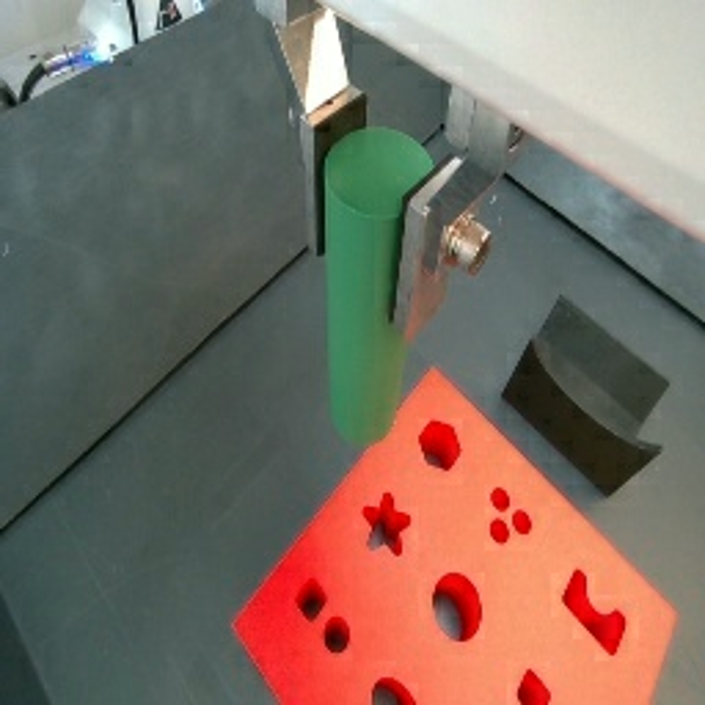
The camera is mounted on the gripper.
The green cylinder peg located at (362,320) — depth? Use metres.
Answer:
0.143 m
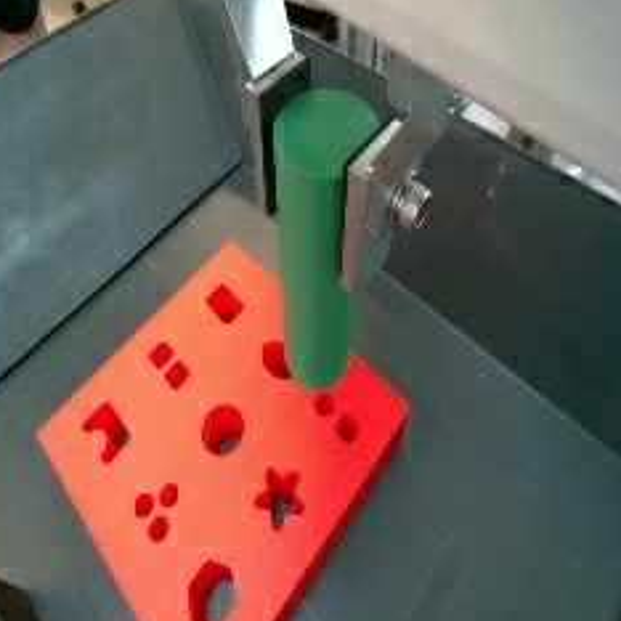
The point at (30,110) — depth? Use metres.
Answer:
0.456 m
